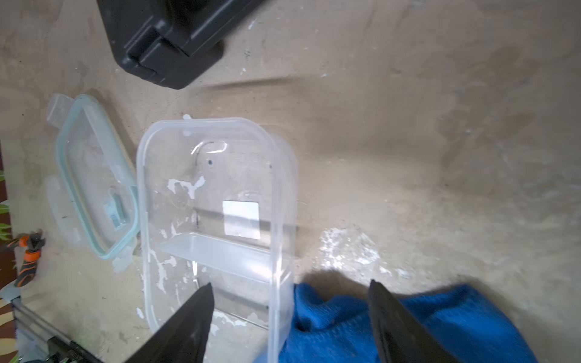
Compute the distance along the gripper's forward axis from the finger tips to the lid at (x=97, y=175).
214 mm
Robot, is the blue cloth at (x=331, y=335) under 46 mm from your finger tips?
No
Measure the sideways offset of the lid at (x=97, y=175) from the jaws.
Left: 293 mm
